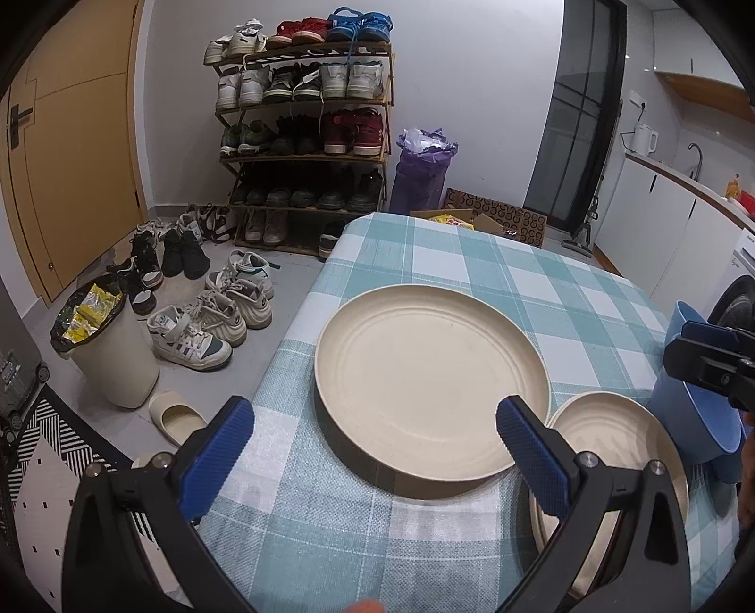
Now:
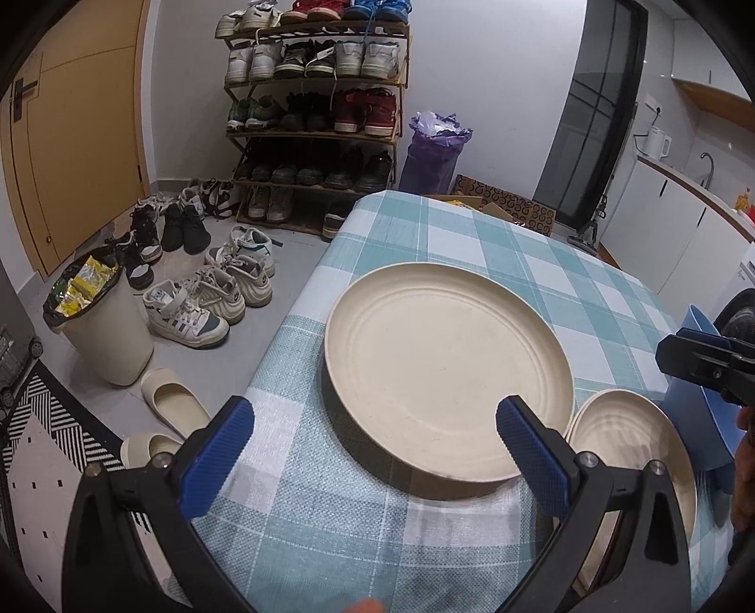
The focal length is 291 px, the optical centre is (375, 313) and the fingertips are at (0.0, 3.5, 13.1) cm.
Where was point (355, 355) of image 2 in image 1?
[344, 373]
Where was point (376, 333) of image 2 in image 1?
[363, 352]
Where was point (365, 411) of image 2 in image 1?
[353, 423]
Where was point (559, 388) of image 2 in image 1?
[538, 395]
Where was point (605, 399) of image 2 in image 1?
[587, 401]
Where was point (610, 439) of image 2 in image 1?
[593, 439]
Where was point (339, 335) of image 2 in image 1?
[328, 356]
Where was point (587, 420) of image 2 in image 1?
[565, 423]
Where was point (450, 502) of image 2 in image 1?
[432, 501]
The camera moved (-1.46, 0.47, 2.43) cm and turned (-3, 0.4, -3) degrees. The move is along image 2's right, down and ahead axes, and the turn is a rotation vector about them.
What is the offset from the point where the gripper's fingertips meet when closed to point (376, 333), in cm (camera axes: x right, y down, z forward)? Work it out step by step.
In image 1: (363, 352)
Lens distortion: small
Without the rotation = (363, 352) rotated by (3, -0.4, 3) degrees = (359, 336)
Disparity in x = 359 - 376 = -17 px
Pixels from centre = 359 - 375 = -16 px
Depth = (focal length * move right - pixels from centre * move ahead) / disparity = (291 * (-1.46) - (-16) * 2.43) / (-17) = (-424.86 - (-38.88)) / (-17) = -385.98 / (-17) = 22.7 cm
Right of the camera = (x - centre x) * depth / focal length = (376 - 375) * 22.7 / 291 = 0.1 cm
Down from the camera = (y - centre y) * depth / focal length = (333 - 313) * 22.7 / 291 = 1.6 cm
From the fingertips = (right, down, depth) - fingertips = (0.1, 1.6, 22.7) - (0.0, 3.5, 13.1) = (0.1, -1.9, 9.6) cm
If I closed now, would that point be between the fingertips? no
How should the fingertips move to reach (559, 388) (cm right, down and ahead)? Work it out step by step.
In image 1: (538, 395)
Lens distortion: too large to triangulate
Depth by eye: about 19.5 cm
Right of the camera: about 14.9 cm
Down from the camera: about 6.0 cm
From the fingertips = (right, down, depth) - fingertips = (14.9, 6.0, 19.5) - (0.0, 3.5, 13.1) = (14.9, 2.5, 6.4) cm
If I closed now, would that point be between the fingertips? no
